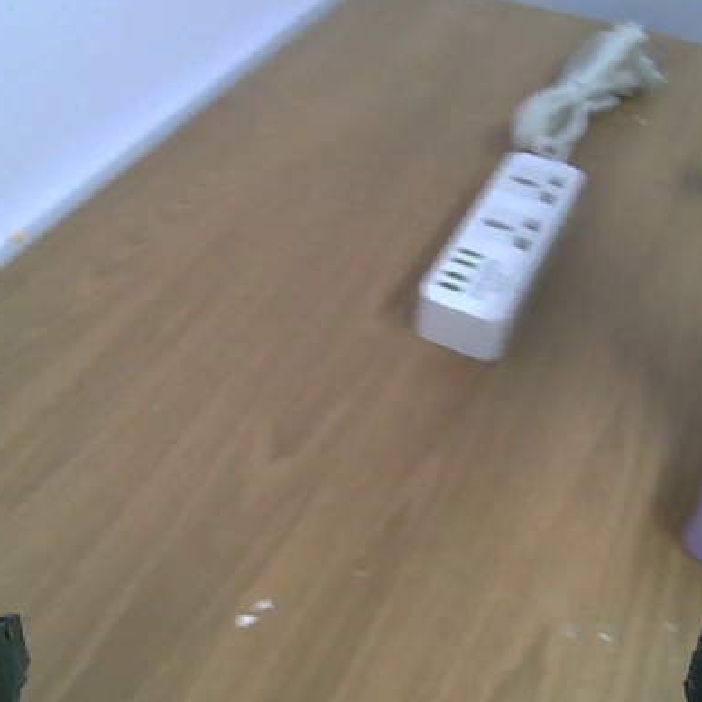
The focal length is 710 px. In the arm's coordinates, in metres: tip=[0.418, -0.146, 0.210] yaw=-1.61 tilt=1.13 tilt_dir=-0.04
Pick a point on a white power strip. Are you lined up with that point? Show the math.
White power strip: pixel (498, 255)
Spot straight below the gripper: below the picture
Gap right in the picture ≈ 0.085 m
Gap up in the picture ≈ 0.287 m
Picture right, in the arm's axes = (cos(yaw), sin(yaw)) = (cos(-1.61), sin(-1.61)) = (-0.039, -0.999)
Picture up, in the arm's axes = (-sin(yaw), cos(yaw)) = (0.999, -0.039)
Move = gap right * picture right + gap up * picture up = 0.085 * (-0.039, -0.999) + 0.287 * (0.999, -0.039) = (0.283, -0.096) m
Goal = tip + move = (0.418, -0.146) + (0.283, -0.096) = (0.701, -0.242) m
Distance to move = sqrt(0.283^2 + (-0.096)^2) = 0.299 m
Lined up (within 0.02 m)? 0.299 >= 0.02, so no
